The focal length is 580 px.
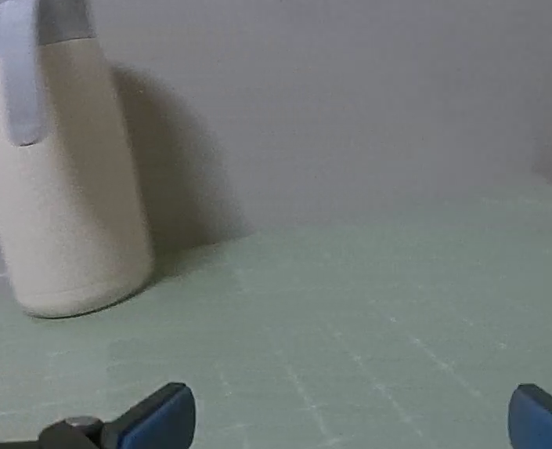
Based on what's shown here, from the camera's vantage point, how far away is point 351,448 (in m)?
0.247

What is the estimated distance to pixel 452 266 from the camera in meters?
0.437

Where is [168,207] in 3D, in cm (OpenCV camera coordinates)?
(-11.1, -1.8, 59.5)

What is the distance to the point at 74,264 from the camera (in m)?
0.448

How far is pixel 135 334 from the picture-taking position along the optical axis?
16.17 inches

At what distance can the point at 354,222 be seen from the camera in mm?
597

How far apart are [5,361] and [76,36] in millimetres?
255

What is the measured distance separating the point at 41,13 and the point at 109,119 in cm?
10.5

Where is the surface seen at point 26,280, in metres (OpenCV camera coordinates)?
(-0.210, 0.043, 0.456)

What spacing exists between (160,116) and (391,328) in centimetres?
33.7

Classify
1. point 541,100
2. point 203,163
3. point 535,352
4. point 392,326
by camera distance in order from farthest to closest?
point 541,100
point 203,163
point 392,326
point 535,352

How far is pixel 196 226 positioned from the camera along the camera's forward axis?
1.984 ft

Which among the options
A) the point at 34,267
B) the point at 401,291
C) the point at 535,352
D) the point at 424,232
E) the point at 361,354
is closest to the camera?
the point at 535,352

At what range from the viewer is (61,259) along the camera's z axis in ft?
1.459

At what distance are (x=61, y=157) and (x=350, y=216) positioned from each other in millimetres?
314

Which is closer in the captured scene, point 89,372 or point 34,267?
point 89,372

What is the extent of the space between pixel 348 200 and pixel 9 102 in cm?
37.5

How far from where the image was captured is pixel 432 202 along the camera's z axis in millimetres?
628

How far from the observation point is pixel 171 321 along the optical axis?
0.423 metres

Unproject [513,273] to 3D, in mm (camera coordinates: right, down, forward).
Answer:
(173, 35, 403)

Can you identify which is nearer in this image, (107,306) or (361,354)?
(361,354)

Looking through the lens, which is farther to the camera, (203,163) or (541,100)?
(541,100)

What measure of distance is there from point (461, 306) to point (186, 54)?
14.51 inches
